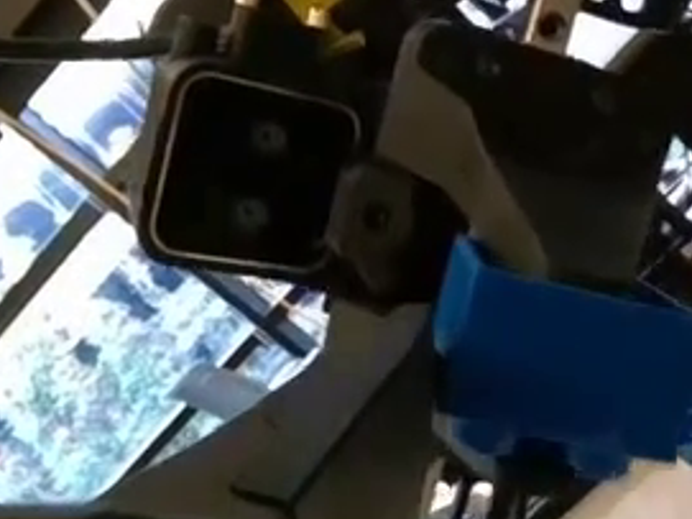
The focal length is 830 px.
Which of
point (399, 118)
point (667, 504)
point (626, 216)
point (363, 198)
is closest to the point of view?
point (626, 216)

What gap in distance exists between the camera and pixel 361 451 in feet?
0.25

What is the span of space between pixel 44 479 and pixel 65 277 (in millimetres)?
864

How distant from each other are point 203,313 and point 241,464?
340.3 centimetres

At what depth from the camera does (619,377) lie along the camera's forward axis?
0.316 ft

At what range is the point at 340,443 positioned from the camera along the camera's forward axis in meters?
0.07

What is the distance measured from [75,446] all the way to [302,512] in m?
3.77

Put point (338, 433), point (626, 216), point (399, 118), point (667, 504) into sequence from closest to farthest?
point (338, 433) → point (626, 216) → point (399, 118) → point (667, 504)

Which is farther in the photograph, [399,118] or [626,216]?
[399,118]

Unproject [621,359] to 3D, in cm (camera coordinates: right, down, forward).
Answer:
(3.3, 1.2, 9.6)

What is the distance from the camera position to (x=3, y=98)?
3.10m

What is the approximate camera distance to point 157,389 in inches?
138.87

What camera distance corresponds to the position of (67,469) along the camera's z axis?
3.64m

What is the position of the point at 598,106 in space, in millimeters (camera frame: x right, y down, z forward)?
(51, -31, 161)

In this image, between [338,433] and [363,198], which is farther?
[363,198]

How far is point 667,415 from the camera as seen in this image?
0.316 ft

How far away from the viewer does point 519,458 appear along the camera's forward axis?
0.11 m

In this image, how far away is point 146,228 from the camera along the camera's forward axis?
0.20 metres

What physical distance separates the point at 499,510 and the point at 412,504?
4.80 inches

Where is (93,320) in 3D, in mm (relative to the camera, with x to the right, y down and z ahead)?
(-950, 229, 3459)

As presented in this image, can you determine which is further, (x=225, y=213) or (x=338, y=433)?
(x=225, y=213)

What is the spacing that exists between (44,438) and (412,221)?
145.43 inches
